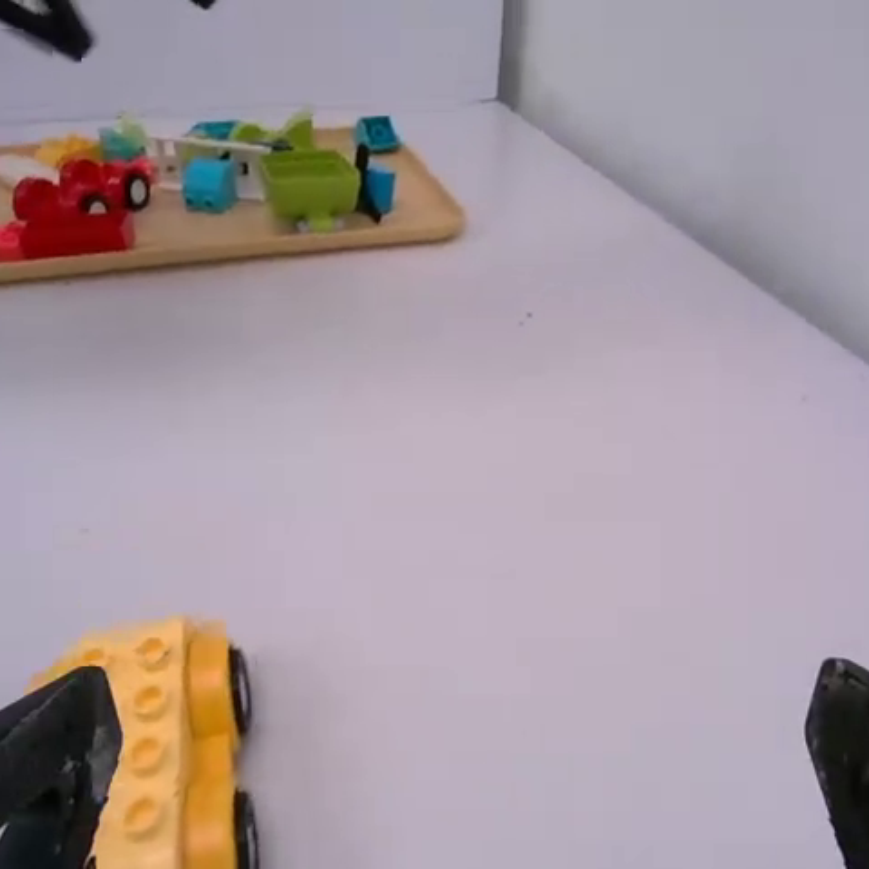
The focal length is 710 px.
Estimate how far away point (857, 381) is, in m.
0.416
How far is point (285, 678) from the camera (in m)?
0.245
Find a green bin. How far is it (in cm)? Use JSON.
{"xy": [310, 183], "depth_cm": 49.4}
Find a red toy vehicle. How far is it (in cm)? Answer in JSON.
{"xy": [102, 187], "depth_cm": 51.8}
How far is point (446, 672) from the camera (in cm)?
25.0
